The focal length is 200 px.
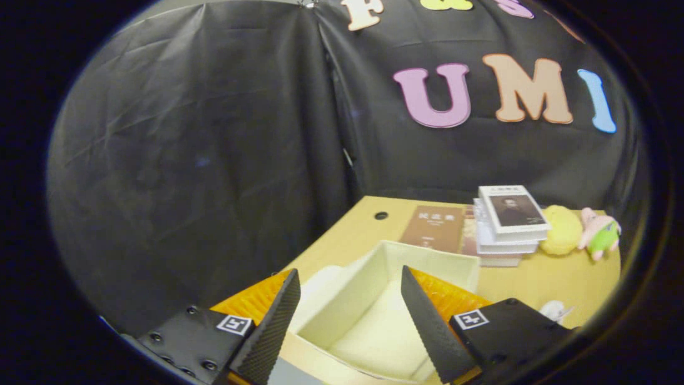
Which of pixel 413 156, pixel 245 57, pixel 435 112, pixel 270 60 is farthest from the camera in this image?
pixel 413 156

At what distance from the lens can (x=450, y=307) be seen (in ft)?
0.25

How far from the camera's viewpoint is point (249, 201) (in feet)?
2.03

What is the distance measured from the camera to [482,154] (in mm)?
705

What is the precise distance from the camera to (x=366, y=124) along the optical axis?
3.193 feet

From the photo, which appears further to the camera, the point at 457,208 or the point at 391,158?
the point at 391,158

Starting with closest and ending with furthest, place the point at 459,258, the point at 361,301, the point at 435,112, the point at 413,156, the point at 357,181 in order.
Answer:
the point at 459,258, the point at 361,301, the point at 435,112, the point at 413,156, the point at 357,181

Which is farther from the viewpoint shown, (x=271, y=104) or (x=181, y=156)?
(x=271, y=104)

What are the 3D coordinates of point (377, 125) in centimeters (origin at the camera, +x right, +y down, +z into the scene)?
(16.9, -37.7, 94.6)

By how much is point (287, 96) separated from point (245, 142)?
27.5 centimetres

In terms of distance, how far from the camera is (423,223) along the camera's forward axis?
1.926 feet

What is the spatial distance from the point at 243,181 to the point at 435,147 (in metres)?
0.79

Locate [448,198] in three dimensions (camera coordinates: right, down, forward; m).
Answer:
(0.505, 0.031, 0.885)

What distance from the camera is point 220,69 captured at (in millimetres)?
481

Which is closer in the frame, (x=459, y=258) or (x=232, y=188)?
(x=459, y=258)

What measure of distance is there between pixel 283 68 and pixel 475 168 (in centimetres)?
94.3

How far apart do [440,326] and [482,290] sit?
423 millimetres

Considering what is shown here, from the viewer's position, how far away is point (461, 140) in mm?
739

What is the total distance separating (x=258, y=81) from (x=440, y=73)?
0.72m

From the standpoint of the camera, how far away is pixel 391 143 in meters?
0.94

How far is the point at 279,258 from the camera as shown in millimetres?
700

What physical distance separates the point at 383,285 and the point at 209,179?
0.57m

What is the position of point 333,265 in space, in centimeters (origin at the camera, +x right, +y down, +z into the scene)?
(-2.7, 23.9, 55.5)
